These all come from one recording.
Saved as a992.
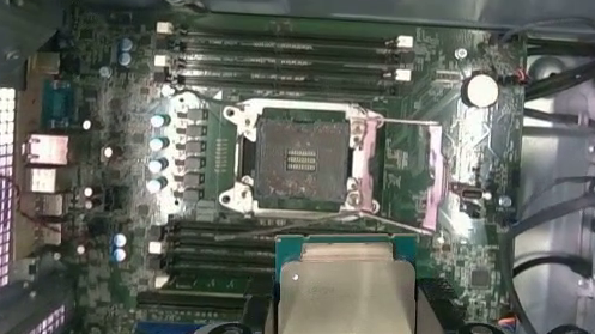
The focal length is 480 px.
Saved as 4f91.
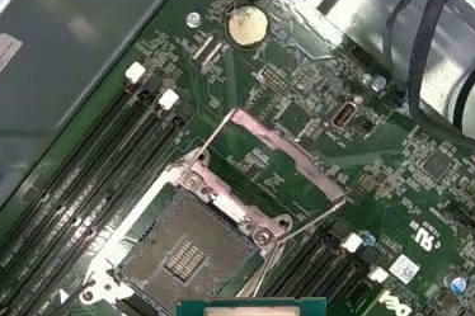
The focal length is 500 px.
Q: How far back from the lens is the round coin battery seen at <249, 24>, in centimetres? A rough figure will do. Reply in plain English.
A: From the lens, the round coin battery seen at <249, 24> is about 25 centimeters away.
